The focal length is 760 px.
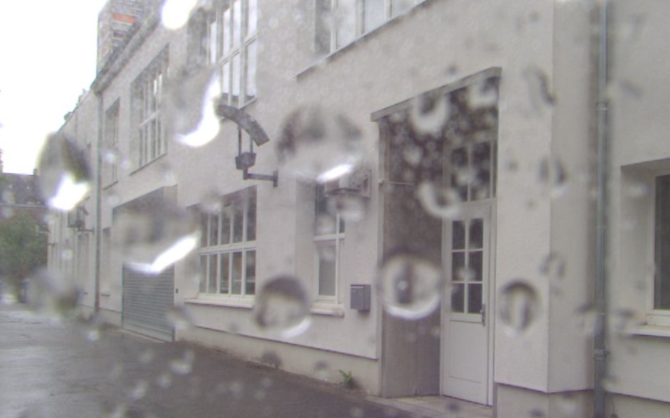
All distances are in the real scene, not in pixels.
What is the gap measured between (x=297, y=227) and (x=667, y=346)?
6.82 metres

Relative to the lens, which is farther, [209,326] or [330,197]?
[209,326]

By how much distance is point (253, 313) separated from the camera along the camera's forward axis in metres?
13.7

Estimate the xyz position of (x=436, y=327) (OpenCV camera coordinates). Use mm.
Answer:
(1335, 1498, 9783)

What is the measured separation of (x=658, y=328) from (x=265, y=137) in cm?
768

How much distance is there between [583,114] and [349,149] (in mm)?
4048

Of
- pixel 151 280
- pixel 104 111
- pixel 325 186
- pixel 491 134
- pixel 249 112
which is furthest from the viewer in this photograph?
pixel 104 111

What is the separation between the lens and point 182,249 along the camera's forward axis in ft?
60.0

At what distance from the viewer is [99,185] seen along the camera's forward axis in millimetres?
28743

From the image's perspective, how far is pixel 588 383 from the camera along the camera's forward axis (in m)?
6.99

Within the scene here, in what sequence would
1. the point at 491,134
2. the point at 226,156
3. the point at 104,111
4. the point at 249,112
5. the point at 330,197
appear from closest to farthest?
1. the point at 491,134
2. the point at 330,197
3. the point at 249,112
4. the point at 226,156
5. the point at 104,111

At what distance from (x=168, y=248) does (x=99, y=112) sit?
1172 centimetres

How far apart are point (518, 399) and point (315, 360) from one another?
15.2 ft

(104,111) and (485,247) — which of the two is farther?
(104,111)

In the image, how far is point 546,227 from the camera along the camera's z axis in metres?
6.99

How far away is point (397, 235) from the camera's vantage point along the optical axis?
9.70 meters

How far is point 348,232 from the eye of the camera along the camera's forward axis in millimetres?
10462

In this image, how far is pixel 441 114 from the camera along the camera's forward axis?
8.74 m

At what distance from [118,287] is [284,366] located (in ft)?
47.4

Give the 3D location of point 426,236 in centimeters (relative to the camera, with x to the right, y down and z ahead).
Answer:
(120, 34, 983)

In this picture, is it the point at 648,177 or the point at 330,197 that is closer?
the point at 648,177

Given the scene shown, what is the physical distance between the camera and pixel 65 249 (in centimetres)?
3716

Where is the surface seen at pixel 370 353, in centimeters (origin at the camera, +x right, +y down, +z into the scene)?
(47, 181, 973)
